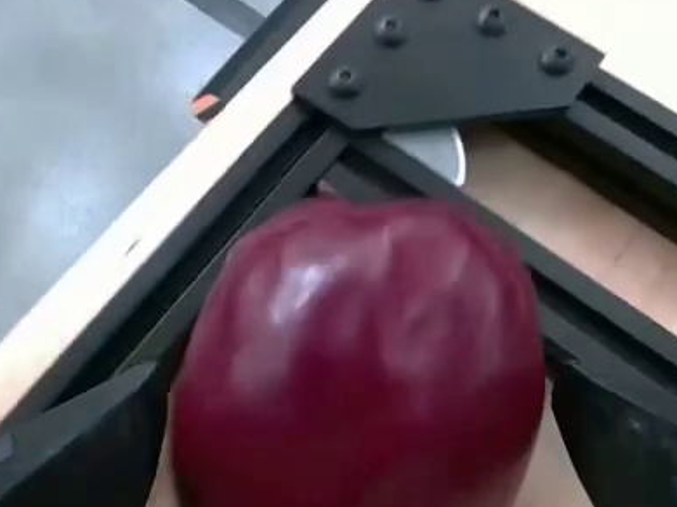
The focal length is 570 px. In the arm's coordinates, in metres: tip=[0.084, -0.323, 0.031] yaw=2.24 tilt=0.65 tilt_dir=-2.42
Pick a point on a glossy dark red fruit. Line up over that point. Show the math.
Glossy dark red fruit: pixel (360, 393)
Going straight down, the gripper lands at: (374, 385)
Offset right in the image ≈ -0.003 m
Offset up in the image ≈ -0.004 m
Image right, in the arm's axes = (cos(yaw), sin(yaw)) = (cos(2.24), sin(2.24)) = (-0.620, 0.784)
Image up, in the arm's axes = (-sin(yaw), cos(yaw)) = (-0.784, -0.620)
Move = offset right · image right + offset up · image up = -0.003 · (-0.620, 0.784) + (-0.004) · (-0.784, -0.620) = (0.005, 0.000) m
Goal = tip + move = (0.084, -0.323) + (0.005, 0.000) = (0.089, -0.323) m
Length of the move = √(0.005² + 0.000²) = 0.005 m
Already lined up (within 0.02 m)? 0.005 < 0.02, so yes
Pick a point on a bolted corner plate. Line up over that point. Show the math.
Bolted corner plate: pixel (450, 54)
Going straight down, the gripper lands at: (374, 385)
Offset right in the image ≈ 0.026 m
Offset up in the image ≈ 0.099 m
Image right, in the arm's axes = (cos(yaw), sin(yaw)) = (cos(2.24), sin(2.24)) = (-0.620, 0.784)
Image up, in the arm's axes = (-sin(yaw), cos(yaw)) = (-0.784, -0.620)
Move = offset right · image right + offset up · image up = 0.026 · (-0.620, 0.784) + 0.099 · (-0.784, -0.620) = (-0.094, -0.041) m
Goal = tip + move = (0.084, -0.323) + (-0.094, -0.041) = (-0.010, -0.364) m
Length of the move = √((-0.094)² + (-0.041)²) = 0.103 m
Already lined up (within 0.02 m)? 0.103 ≥ 0.02, so no
